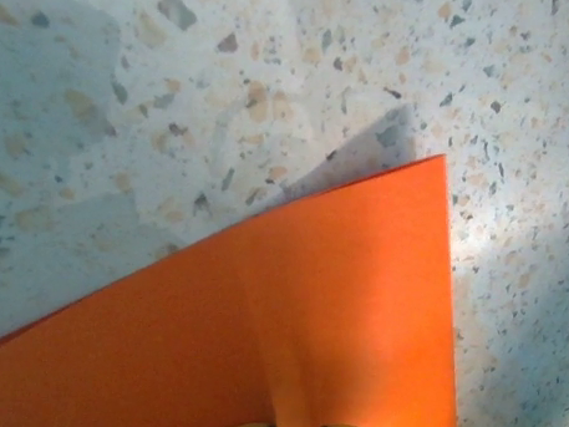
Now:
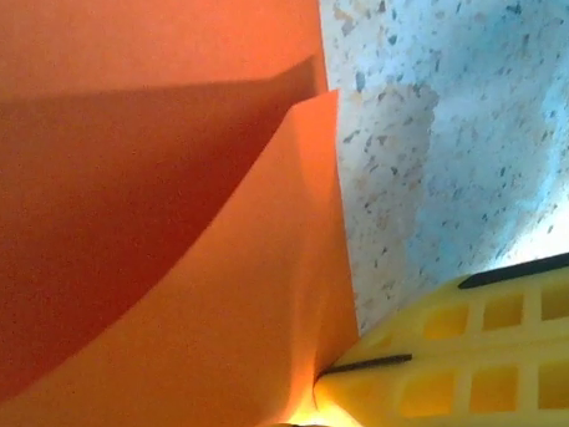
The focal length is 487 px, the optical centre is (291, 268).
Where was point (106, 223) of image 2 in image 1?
out of view
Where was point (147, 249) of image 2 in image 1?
out of view
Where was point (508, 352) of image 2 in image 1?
out of view
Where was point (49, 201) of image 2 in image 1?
out of view
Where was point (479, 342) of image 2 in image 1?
out of view
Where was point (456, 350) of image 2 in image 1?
out of view
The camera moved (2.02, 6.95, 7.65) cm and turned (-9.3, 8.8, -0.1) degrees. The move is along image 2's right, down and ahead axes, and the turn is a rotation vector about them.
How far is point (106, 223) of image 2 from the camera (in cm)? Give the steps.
In image 1: out of view, so can't triangulate
Depth ≈ 5.8 cm
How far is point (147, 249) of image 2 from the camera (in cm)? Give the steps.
In image 1: out of view, so can't triangulate
Depth ≈ 6.3 cm
